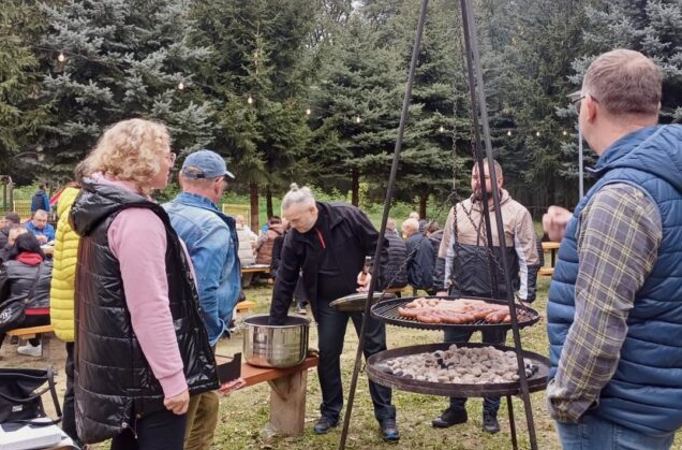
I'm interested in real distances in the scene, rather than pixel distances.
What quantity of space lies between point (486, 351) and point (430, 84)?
17.3m

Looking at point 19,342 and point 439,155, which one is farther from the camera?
point 439,155

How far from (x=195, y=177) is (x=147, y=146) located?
97 cm

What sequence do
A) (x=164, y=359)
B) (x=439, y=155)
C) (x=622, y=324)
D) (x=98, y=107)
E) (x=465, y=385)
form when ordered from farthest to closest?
(x=439, y=155), (x=98, y=107), (x=465, y=385), (x=164, y=359), (x=622, y=324)

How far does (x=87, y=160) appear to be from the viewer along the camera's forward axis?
9.88 ft

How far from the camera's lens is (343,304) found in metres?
4.67

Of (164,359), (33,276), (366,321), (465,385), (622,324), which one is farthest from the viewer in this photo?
(33,276)

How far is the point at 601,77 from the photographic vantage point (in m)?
2.07

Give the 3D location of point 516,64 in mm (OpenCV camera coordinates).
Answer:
(6381, -5807, 23139)

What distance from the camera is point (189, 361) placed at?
8.97 feet

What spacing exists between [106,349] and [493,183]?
1.97 meters

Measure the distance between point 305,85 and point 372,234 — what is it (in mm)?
15832

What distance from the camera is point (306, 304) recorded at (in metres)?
10.7

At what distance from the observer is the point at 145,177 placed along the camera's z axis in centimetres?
283

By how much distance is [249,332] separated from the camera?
15.7ft

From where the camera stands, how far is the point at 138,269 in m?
2.53

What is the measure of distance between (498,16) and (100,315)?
27082 mm

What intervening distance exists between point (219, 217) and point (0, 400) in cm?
152

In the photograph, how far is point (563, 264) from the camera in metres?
2.15

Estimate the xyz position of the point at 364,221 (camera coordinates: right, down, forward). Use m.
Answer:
(0.19, -0.02, 5.09)

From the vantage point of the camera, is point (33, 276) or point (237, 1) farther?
point (237, 1)

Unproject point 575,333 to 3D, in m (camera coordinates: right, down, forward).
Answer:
(0.74, 0.34, 1.99)

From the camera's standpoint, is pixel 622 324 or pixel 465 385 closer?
pixel 622 324
